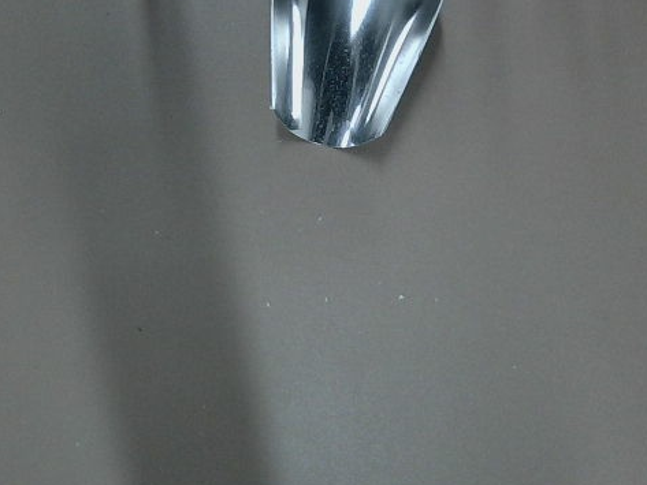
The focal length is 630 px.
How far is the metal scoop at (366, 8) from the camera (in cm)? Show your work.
Physical size ≈ 9.6 cm
Endpoints: (272, 4), (440, 12)
Apparent size = √((440 − 272)² + (12 − 4)²) = 168 px
Depth = focal length × physical size / apparent size = 630 × 9.6 / 168 = 36.0 cm
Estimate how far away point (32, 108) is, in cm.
38.9
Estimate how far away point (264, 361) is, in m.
0.390
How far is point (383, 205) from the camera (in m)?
0.387
